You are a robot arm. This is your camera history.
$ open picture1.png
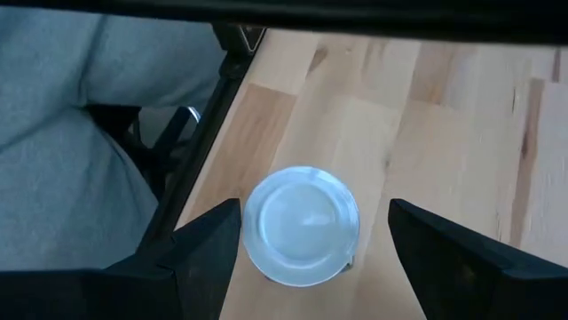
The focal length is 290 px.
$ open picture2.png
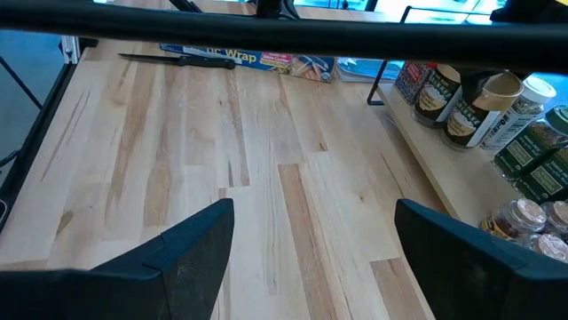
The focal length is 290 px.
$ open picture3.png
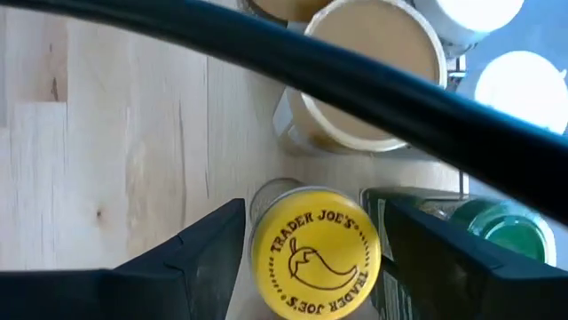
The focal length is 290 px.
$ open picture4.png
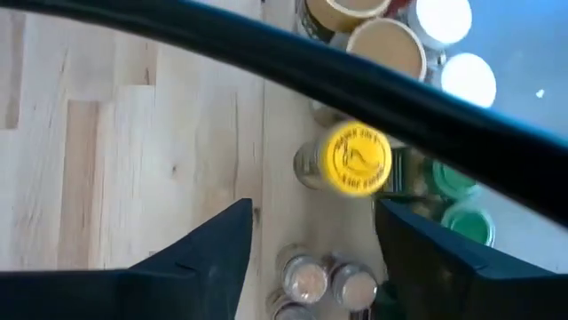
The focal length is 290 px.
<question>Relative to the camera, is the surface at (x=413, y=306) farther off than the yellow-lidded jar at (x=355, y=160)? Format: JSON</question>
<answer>{"answer": false}</answer>
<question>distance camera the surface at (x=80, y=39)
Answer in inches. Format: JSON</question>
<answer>{"answer_in": 12.1}</answer>
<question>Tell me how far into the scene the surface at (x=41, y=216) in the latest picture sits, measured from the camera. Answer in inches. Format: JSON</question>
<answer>{"answer_in": 11.4}</answer>
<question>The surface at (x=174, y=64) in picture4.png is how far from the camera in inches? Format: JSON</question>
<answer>{"answer_in": 12.6}</answer>
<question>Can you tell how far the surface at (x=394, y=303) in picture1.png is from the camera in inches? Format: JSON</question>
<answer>{"answer_in": 7.5}</answer>
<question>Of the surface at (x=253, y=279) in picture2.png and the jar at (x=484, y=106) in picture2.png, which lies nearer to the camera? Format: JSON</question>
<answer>{"answer": "surface at (x=253, y=279) in picture2.png"}</answer>
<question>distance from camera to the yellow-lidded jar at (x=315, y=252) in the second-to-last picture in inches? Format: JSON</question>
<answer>{"answer_in": 3.8}</answer>
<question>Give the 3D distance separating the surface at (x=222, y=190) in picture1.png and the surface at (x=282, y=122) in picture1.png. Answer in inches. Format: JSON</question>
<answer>{"answer_in": 2.9}</answer>
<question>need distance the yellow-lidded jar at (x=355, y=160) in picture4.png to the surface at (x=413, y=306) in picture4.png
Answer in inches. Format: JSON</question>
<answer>{"answer_in": 4.5}</answer>
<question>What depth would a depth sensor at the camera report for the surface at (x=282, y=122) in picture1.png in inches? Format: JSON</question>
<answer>{"answer_in": 9.5}</answer>
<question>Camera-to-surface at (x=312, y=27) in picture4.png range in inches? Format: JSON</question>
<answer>{"answer_in": 8.9}</answer>
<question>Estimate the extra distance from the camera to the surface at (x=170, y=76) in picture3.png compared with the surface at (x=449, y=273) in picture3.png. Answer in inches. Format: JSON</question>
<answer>{"answer_in": 6.9}</answer>
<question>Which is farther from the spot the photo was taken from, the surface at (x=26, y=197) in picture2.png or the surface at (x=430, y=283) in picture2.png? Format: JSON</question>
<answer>{"answer": "surface at (x=26, y=197) in picture2.png"}</answer>
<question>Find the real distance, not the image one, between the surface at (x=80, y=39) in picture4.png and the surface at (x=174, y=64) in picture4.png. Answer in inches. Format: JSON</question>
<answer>{"answer_in": 3.9}</answer>
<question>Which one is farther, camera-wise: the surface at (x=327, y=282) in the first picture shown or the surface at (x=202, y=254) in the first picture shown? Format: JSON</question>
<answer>{"answer": "surface at (x=327, y=282) in the first picture shown"}</answer>
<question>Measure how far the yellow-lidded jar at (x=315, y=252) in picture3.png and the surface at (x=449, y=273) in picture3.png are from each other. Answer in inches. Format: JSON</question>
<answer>{"answer_in": 1.6}</answer>
